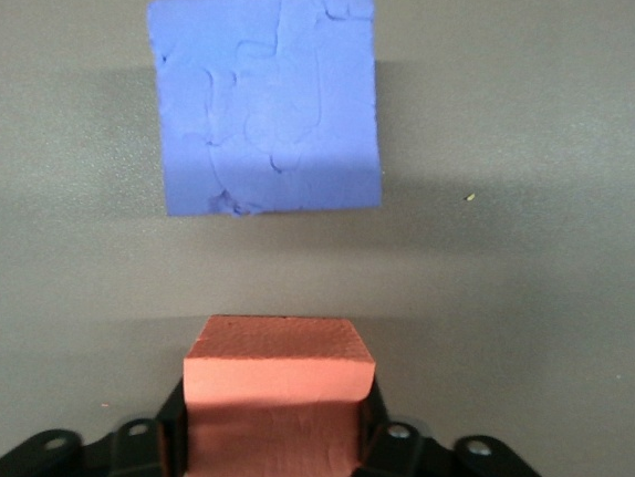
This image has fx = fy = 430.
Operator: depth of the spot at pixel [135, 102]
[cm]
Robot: 17.1
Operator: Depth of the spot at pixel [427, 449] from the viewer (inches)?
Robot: 4.5
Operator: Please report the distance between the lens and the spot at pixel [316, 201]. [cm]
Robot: 12.1
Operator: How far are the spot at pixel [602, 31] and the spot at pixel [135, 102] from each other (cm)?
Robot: 19.3
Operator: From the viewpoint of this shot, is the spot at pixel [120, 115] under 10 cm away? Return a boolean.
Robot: false
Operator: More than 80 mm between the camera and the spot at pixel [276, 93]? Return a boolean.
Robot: true
